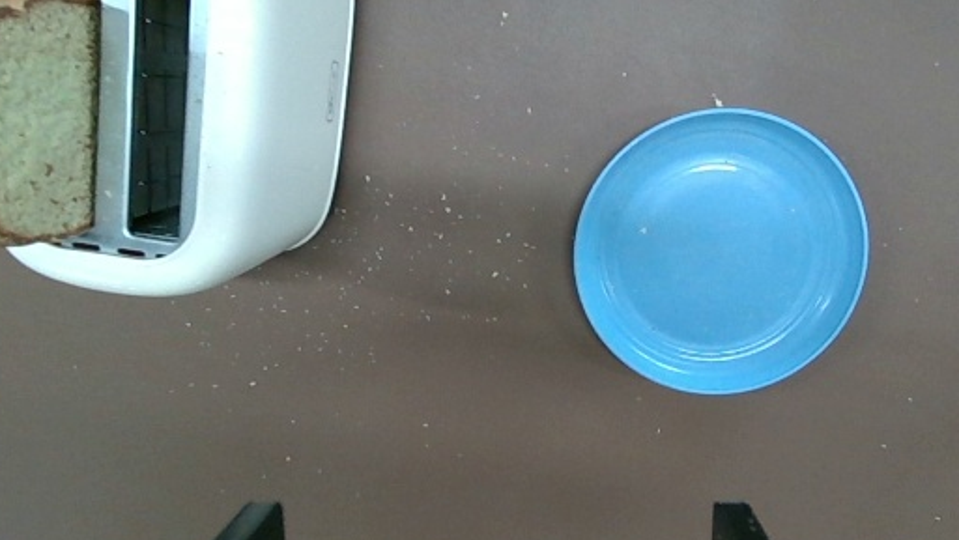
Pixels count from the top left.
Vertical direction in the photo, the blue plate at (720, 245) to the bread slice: up.
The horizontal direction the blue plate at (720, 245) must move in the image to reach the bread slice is left.
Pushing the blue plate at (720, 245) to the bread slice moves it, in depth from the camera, closer
